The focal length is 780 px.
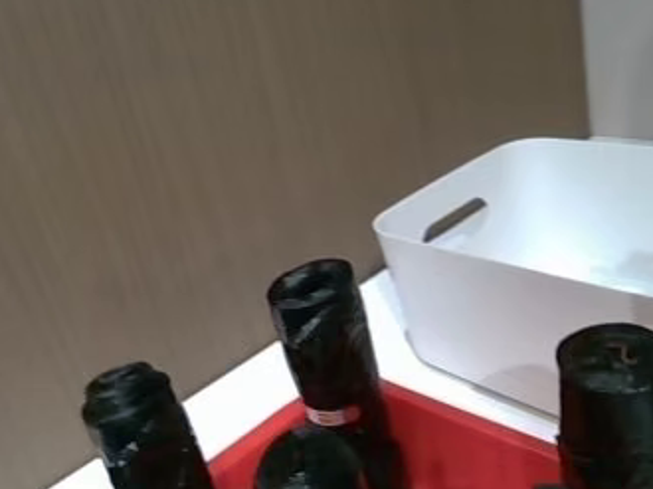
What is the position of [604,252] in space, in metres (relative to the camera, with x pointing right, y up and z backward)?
(0.229, -0.007, -0.637)

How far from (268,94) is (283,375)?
8.84 inches

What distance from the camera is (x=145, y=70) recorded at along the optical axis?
21.79 inches

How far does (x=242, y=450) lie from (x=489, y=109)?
1.673 feet

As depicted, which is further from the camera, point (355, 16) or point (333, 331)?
point (355, 16)

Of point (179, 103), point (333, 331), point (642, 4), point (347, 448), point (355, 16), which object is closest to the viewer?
point (347, 448)

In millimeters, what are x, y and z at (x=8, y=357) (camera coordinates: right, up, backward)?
(-213, -76, -523)

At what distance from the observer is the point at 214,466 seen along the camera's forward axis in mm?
420

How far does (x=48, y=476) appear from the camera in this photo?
55.7 cm

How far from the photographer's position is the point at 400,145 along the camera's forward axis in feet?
2.417

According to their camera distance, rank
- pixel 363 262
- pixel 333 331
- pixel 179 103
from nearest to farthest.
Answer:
pixel 333 331
pixel 179 103
pixel 363 262

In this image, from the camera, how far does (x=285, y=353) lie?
0.389 meters

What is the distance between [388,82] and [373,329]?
0.227 metres

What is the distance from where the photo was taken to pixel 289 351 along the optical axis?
1.266ft

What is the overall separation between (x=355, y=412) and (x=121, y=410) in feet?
0.417

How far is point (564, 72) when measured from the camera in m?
0.890

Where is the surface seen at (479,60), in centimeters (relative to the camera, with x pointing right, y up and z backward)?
(15.5, 18.5, -78.8)

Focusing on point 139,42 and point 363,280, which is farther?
point 363,280

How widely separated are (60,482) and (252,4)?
383mm

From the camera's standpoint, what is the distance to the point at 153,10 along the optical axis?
550 millimetres

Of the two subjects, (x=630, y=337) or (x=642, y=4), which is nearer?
(x=630, y=337)

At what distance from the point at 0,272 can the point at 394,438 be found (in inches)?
10.89

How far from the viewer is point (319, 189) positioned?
2.228 ft
